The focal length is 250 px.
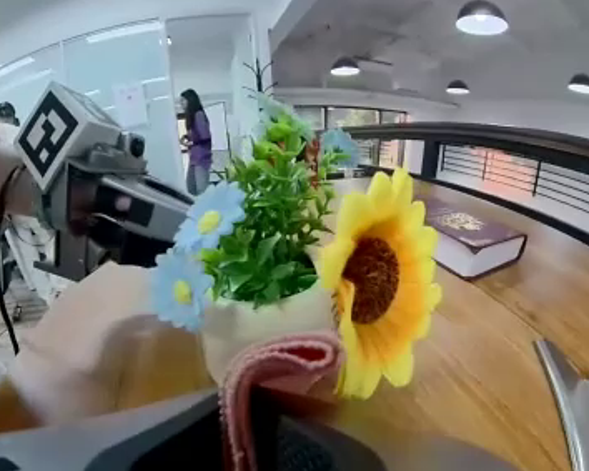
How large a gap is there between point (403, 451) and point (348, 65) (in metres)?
5.121

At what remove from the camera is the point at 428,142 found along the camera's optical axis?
99.7 centimetres

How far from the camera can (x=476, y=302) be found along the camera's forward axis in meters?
0.261

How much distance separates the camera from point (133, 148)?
20.1 centimetres

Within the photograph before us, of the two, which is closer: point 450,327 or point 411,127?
point 450,327

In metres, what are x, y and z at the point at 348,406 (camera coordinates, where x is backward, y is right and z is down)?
(-0.156, 0.043, 0.119)

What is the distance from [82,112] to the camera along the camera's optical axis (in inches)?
5.35

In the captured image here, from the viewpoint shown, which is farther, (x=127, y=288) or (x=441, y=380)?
(x=127, y=288)

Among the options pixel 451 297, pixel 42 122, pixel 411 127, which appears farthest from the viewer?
pixel 411 127

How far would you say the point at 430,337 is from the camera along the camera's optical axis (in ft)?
0.712

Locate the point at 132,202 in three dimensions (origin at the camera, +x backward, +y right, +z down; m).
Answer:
(-0.167, -0.121, -0.028)

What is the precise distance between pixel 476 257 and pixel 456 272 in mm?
36

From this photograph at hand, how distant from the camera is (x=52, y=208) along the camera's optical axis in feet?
0.461

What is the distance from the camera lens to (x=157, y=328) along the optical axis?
22.2 centimetres

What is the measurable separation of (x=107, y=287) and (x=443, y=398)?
393 mm

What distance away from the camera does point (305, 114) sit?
578.0cm

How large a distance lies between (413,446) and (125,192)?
27.1cm
